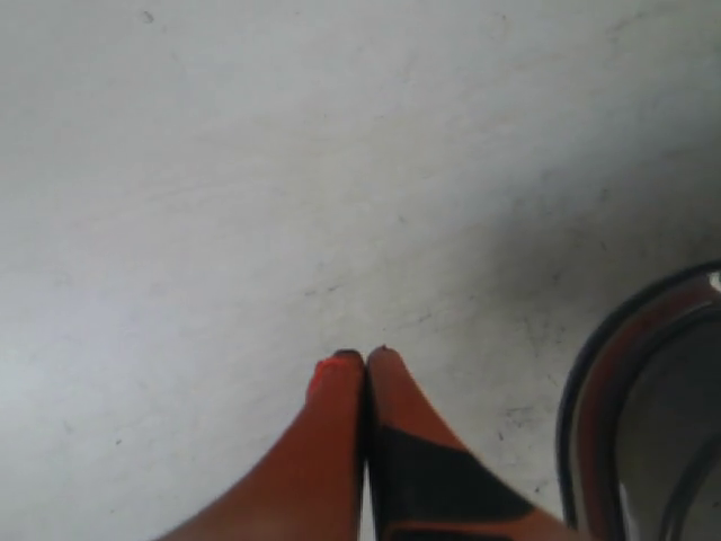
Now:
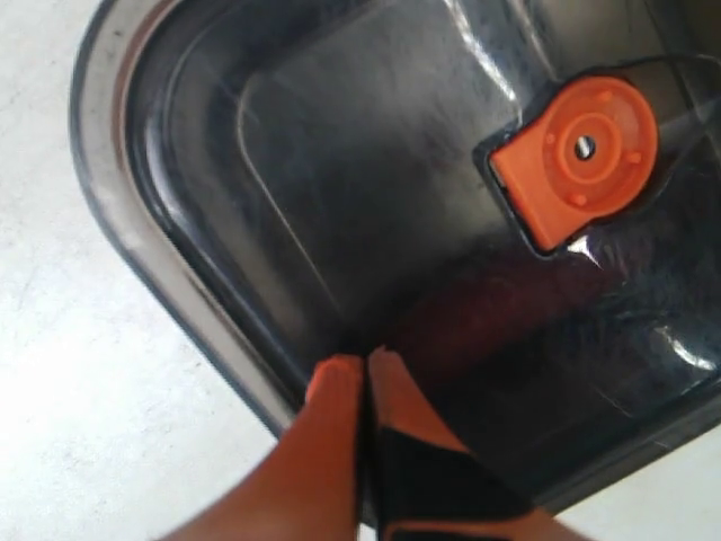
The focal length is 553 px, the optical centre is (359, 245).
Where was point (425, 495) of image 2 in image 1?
on the gripper
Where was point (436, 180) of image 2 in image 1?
out of view
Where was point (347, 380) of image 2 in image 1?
on the gripper
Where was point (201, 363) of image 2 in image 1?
out of view
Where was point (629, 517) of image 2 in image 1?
out of view
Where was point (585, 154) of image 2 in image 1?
out of view
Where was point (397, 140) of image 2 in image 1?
out of view
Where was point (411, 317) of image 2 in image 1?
out of view
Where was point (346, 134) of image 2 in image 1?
out of view
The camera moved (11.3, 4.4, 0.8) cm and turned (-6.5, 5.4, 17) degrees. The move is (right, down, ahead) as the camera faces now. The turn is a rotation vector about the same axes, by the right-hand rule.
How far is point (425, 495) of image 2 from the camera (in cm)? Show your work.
Match in image 1: it moves with the camera, so can't triangulate
Depth ≈ 6.7 cm
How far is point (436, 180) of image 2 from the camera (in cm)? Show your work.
Match in image 1: out of view, so can't triangulate
Depth ≈ 17.7 cm
